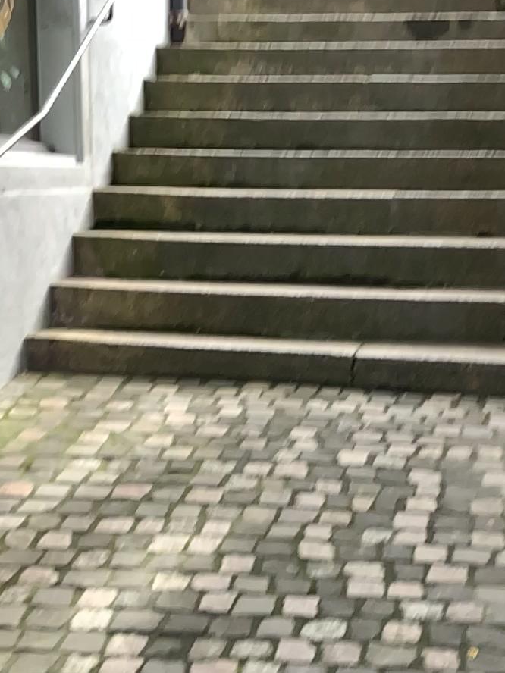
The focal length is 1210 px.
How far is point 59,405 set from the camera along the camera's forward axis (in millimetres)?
4125

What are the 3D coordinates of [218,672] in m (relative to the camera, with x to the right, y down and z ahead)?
(-0.07, 0.71, 2.50)

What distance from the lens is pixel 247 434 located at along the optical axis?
12.6ft

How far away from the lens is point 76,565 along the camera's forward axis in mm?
3000

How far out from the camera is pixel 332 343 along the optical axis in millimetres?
4566

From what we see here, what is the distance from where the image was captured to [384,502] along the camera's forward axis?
130 inches

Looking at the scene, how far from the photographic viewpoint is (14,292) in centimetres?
445

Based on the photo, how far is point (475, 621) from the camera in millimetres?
2655

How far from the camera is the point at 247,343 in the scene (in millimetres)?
4597

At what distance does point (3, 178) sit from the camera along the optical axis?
4268 mm
